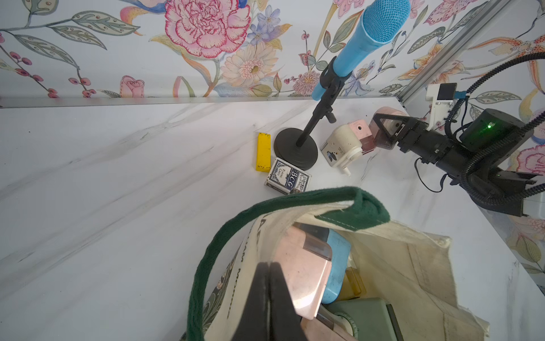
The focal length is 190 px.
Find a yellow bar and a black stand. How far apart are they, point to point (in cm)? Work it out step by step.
Yellow bar: pixel (264, 137), depth ≈ 44.3 cm
Black stand: pixel (296, 148), depth ≈ 45.0 cm
Difference across the image ≈ 7.8 cm
Depth difference = 45.0 - 44.3 = 0.7 cm
Distance = sqrt(difference across the image^2 + depth difference^2) = sqrt(7.8^2 + 0.7^2) = 7.8 cm
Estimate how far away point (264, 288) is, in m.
0.077
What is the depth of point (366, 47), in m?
0.253
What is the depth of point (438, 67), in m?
0.659
